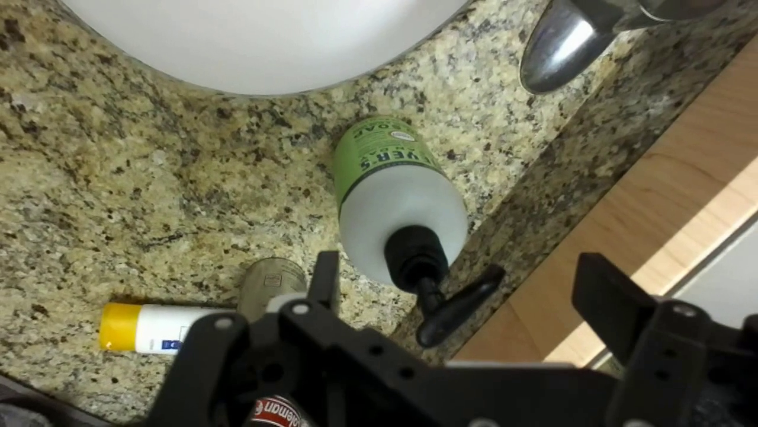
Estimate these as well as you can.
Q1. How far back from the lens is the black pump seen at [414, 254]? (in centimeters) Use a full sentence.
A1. The black pump seen at [414, 254] has a depth from the camera of 18.8 cm.

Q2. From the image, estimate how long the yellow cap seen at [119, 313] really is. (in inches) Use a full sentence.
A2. The physical length of the yellow cap seen at [119, 313] comes to roughly 1.5 in.

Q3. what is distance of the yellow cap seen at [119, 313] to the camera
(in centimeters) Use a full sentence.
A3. The range from the camera to the yellow cap seen at [119, 313] is 33.3 cm.

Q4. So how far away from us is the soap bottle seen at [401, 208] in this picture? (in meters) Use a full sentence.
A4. The camera is separated from the soap bottle seen at [401, 208] by 0.201 m.

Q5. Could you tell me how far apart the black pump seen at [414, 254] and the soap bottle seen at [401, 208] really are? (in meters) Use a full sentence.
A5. The actual distance between the black pump seen at [414, 254] and the soap bottle seen at [401, 208] is close to 0.024 m.

